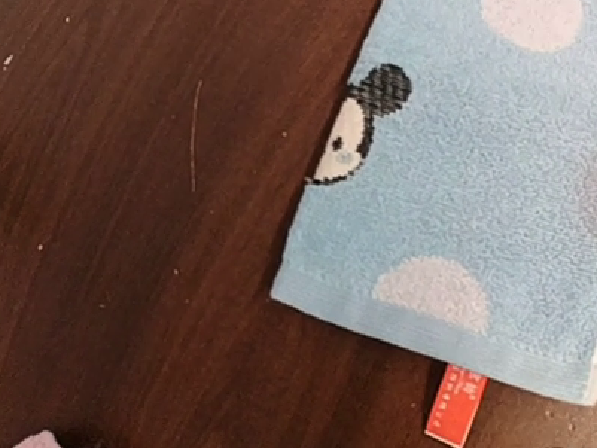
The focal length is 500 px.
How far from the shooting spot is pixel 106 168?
0.241m

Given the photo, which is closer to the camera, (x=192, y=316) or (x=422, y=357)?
(x=422, y=357)

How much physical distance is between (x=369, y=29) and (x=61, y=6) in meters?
0.208

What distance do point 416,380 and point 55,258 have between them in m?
0.187

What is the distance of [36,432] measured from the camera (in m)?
0.228

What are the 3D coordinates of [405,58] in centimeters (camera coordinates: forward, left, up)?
(19.2, -4.3, 6.7)

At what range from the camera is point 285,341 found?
196 millimetres

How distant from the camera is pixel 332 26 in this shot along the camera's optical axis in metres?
0.217

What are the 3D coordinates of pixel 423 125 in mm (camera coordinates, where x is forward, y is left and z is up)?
(184, -47, 37)

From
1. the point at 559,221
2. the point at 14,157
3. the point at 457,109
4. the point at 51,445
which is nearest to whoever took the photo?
the point at 559,221

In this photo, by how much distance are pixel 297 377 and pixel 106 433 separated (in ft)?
0.335

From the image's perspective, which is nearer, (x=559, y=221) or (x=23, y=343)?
(x=559, y=221)

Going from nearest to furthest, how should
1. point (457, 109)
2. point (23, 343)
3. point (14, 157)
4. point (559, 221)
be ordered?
1. point (559, 221)
2. point (457, 109)
3. point (23, 343)
4. point (14, 157)

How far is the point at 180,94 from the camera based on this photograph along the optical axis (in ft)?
0.771

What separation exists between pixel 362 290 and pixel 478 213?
0.051m

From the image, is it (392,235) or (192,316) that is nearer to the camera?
(392,235)

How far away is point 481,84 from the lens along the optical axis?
7.14 inches

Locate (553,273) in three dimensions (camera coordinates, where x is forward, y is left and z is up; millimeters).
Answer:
(158, -88, -17)

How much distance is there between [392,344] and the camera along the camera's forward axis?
0.601 ft

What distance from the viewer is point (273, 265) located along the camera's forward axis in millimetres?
205

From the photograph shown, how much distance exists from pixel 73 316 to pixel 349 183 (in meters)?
0.152

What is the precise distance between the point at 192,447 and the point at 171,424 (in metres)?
0.014

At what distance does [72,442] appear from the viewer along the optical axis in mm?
219
